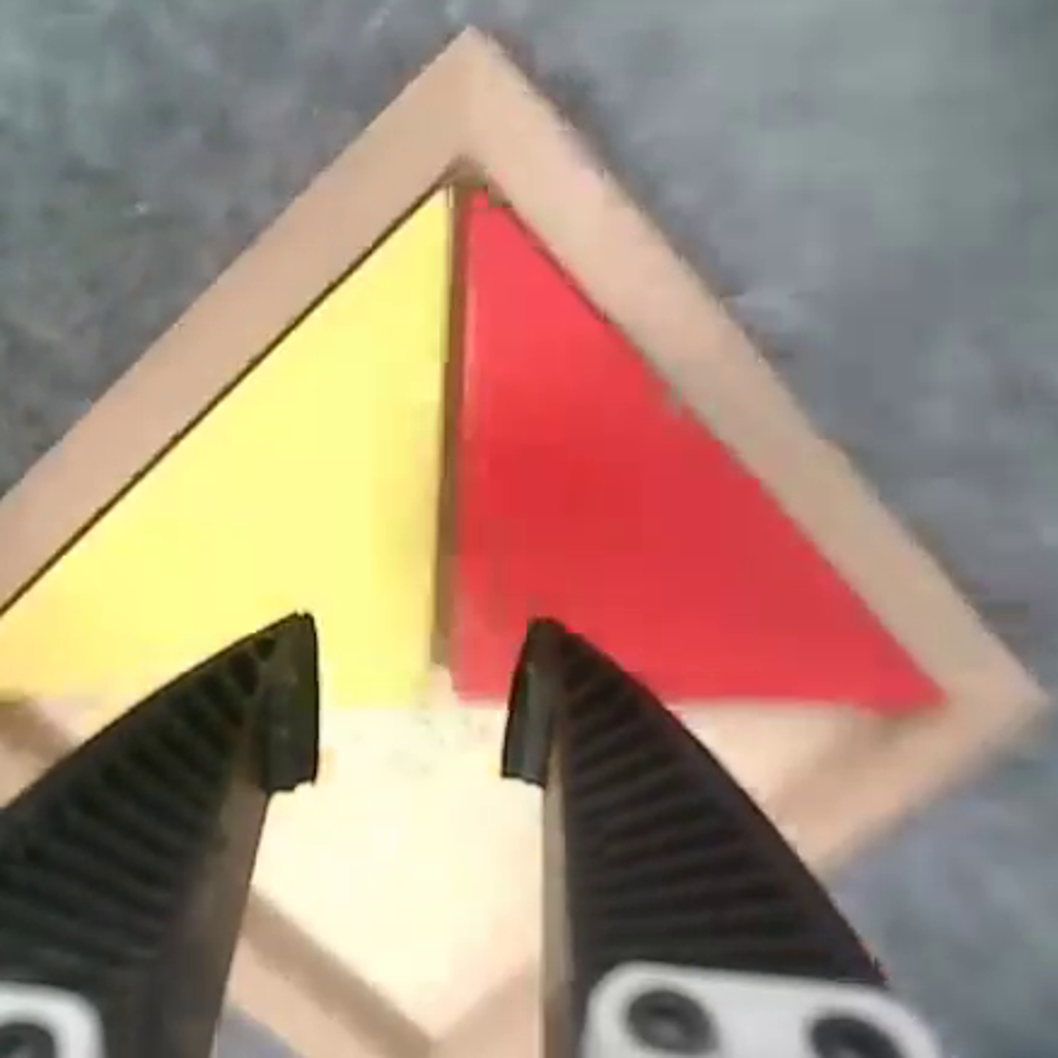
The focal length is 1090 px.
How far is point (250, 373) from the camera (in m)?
0.138
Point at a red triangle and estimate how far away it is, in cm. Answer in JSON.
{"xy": [605, 515], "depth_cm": 14.0}
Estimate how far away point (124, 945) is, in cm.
8.0
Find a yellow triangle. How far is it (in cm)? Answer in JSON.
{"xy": [293, 503], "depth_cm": 14.2}
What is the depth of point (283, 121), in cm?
13.0
